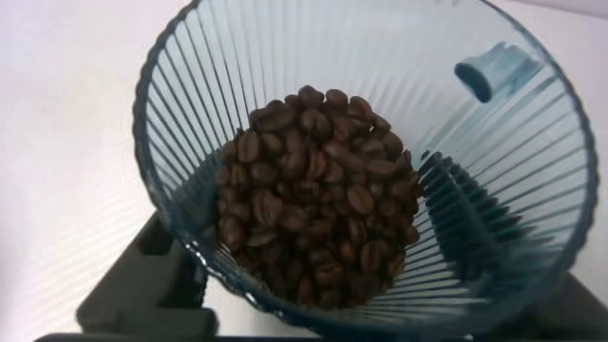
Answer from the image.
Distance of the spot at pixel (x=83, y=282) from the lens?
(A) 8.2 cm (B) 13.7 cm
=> B
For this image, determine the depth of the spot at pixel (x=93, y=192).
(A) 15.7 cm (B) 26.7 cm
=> A
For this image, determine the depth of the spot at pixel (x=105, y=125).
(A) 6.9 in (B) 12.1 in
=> A
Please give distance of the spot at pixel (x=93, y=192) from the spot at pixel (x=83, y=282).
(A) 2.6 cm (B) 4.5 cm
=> B
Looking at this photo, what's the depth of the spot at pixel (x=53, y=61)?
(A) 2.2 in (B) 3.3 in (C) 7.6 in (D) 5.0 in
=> C
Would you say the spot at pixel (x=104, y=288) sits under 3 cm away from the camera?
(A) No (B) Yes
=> A
